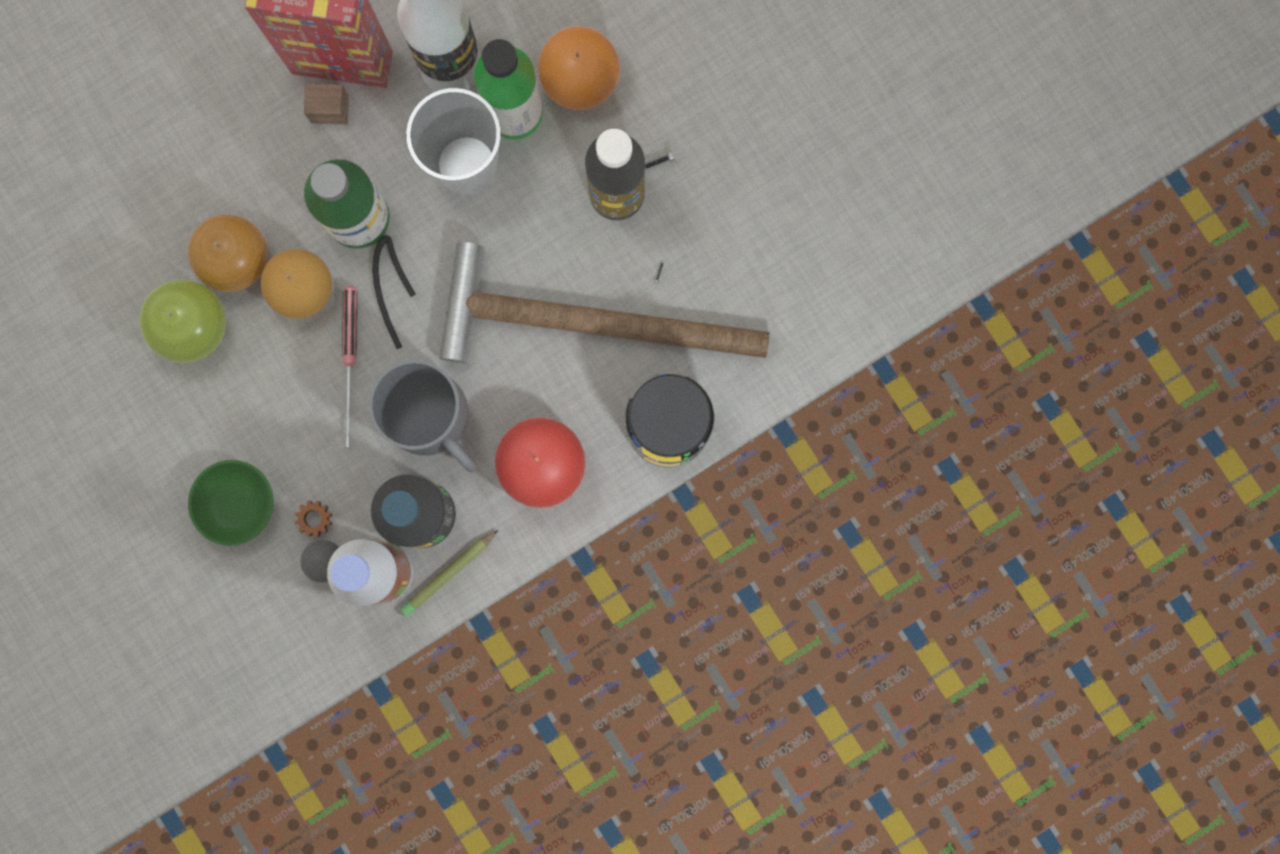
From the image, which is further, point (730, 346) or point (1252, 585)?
point (1252, 585)

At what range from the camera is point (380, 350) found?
1.476m

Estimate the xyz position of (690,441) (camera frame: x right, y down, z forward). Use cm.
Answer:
(4.4, 1.3, 136.3)

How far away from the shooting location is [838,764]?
204.8 centimetres

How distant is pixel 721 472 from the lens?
6.829 feet

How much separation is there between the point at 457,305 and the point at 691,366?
226 millimetres

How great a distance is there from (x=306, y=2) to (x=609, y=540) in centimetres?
94.0

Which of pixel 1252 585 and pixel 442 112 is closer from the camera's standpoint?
pixel 442 112

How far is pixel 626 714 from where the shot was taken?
2053 mm

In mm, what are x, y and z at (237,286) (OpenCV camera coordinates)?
(-370, -129, 1440)

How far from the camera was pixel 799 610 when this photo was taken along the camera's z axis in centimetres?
206.5

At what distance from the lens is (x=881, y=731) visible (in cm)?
205.1

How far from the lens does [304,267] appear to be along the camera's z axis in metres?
1.426

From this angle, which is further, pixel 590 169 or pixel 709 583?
pixel 709 583

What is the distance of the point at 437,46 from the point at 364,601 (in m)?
0.483

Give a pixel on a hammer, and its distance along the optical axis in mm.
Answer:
[573, 318], 1453 mm

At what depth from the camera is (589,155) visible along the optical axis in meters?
1.363

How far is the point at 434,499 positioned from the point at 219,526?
23.4 centimetres
